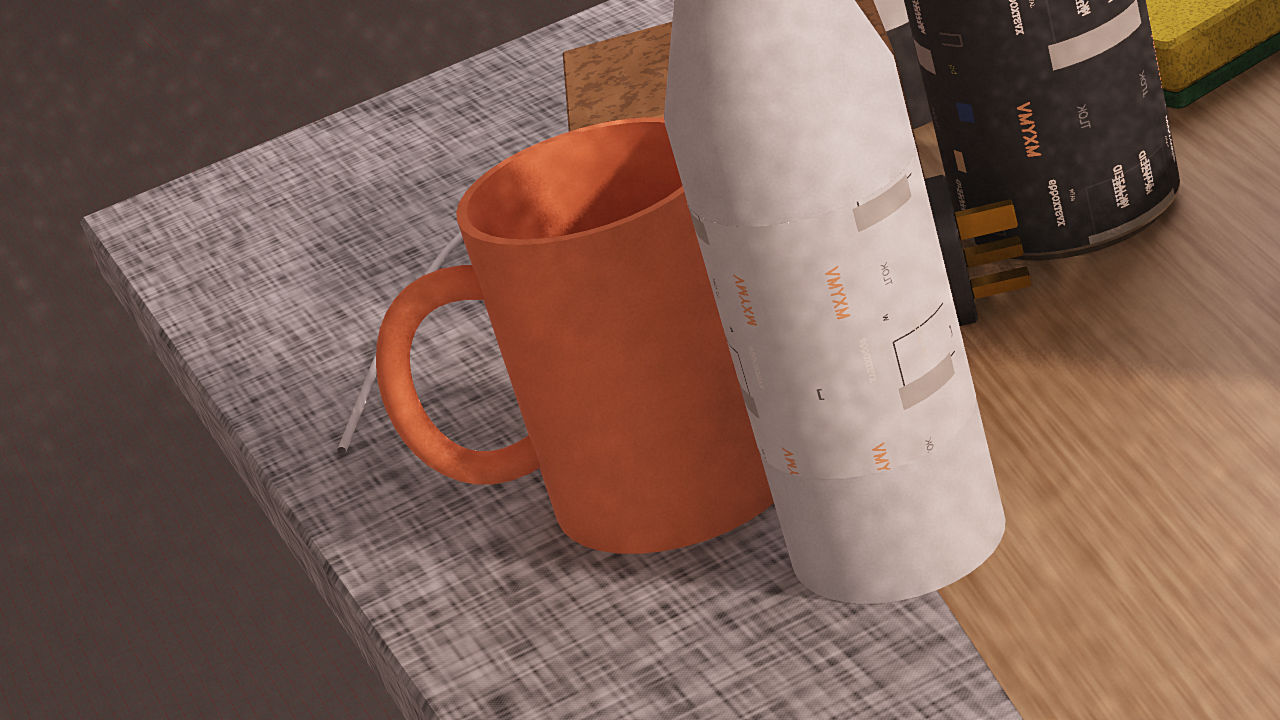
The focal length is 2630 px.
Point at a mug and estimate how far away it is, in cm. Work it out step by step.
Position in the image: (594, 344)
Endpoints: (496, 166), (606, 551)
Size in pixels = √((606 - 496)² + (551 - 166)²) = 400 px
Real size ≈ 11.6 cm
Depth = focal length × real size / size in pixels = 2630 × 11.6 / 400 = 76.3 cm
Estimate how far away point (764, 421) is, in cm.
68.9
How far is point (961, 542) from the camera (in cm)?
69.7
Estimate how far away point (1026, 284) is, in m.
0.815
